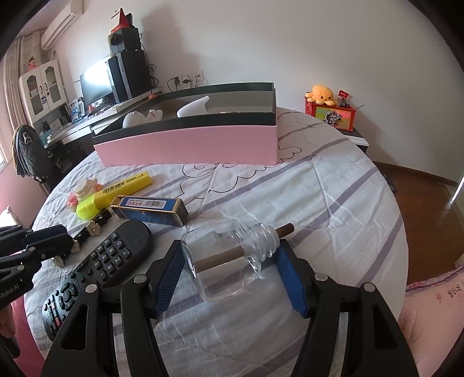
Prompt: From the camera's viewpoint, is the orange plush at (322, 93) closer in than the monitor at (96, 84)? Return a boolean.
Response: true

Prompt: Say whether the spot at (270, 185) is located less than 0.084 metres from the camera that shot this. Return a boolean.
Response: false

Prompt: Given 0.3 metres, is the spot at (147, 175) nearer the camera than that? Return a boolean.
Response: true

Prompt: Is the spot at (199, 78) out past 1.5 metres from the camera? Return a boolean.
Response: false

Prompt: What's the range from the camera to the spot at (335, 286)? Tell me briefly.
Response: The spot at (335, 286) sits 0.065 metres from the camera.

